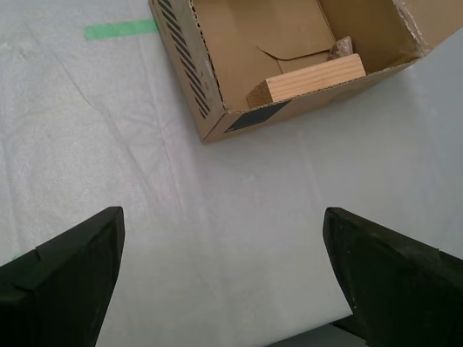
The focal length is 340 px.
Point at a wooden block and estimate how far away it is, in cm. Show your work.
Pixel: (283, 87)
Endpoints: (247, 97), (362, 65)
Size in the image = √((362 - 247)² + (97 - 65)²) = 119 px
Physical size ≈ 12.4 cm
Depth = focal length · physical size / size in the image = 340 · 12.4 / 119 = 35.4 cm
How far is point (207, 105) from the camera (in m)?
0.311
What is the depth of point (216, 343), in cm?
33.3
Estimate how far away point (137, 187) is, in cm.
34.9
